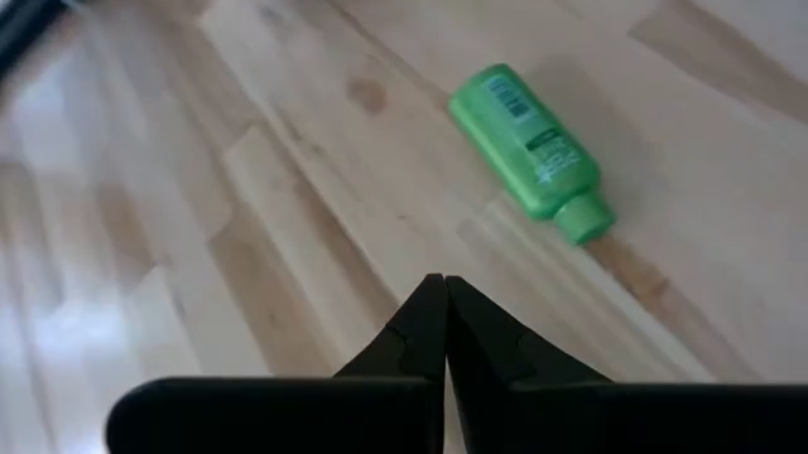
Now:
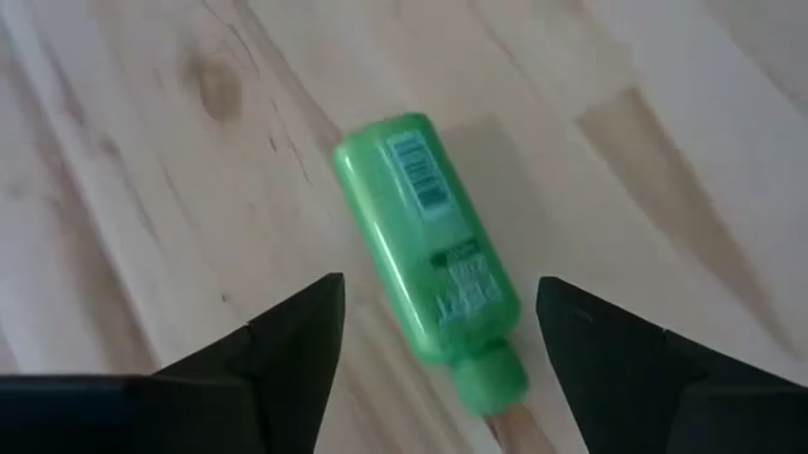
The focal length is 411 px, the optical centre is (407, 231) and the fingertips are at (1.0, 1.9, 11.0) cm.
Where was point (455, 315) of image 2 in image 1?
[547, 176]
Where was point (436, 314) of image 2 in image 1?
[534, 179]
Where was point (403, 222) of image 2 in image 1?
[500, 129]
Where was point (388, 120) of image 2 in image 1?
[480, 74]
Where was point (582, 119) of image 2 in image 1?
[634, 30]
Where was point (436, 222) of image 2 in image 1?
[524, 123]
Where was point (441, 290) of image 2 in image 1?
[536, 164]
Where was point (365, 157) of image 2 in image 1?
[469, 99]
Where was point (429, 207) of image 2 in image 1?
[518, 116]
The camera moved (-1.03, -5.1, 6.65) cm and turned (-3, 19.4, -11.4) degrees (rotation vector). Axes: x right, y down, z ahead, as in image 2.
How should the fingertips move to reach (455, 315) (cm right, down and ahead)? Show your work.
Same point in image 1: (547, 176)
Lens distortion: small
Without the rotation = (547, 176) rotated by (3, -19.4, 11.4) degrees = (414, 172)
Disparity in y = 172 - 315 = -143 px
Pixels from centre = 172 - 231 = -59 px
Depth = (focal length · move down - pixels from centre · move ahead) / disparity = (411 · (-5.1) - (-59) · 6.65) / (-143) = (-2096.1 - (-392.35)) / (-143) = -1703.75 / (-143) = 11.9 cm
Right of the camera = (x - centre x) · depth / focal length = (455 - 407) · 11.9 / 411 = 1.4 cm
Down from the camera = (y - centre y) · depth / focal length = (315 - 231) · 11.9 / 411 = 2.4 cm
From the fingertips = (right, down, depth) - fingertips = (1.4, 2.4, 11.9) - (1.0, 1.9, 11.0) = (0.4, 0.5, 0.9) cm
Is that point where the fingertips would close? maybe
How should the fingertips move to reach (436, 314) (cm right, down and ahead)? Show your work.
Same point in image 1: (534, 179)
Lens distortion: small
Without the rotation = (534, 179) rotated by (3, -19.4, 11.4) degrees = (402, 172)
Disparity in y = 172 - 314 = -142 px
Pixels from centre = 172 - 231 = -59 px
Depth = (focal length · move down - pixels from centre · move ahead) / disparity = (411 · (-5.1) - (-59) · 6.65) / (-142) = (-2096.1 - (-392.35)) / (-142) = -1703.75 / (-142) = 12.0 cm
Right of the camera = (x - centre x) · depth / focal length = (436 - 407) · 12.0 / 411 = 0.8 cm
Down from the camera = (y - centre y) · depth / focal length = (314 - 231) · 12.0 / 411 = 2.4 cm
From the fingertips = (right, down, depth) - fingertips = (0.8, 2.4, 12.0) - (1.0, 1.9, 11.0) = (-0.2, 0.5, 1.0) cm
Is that point where the fingertips would close? maybe
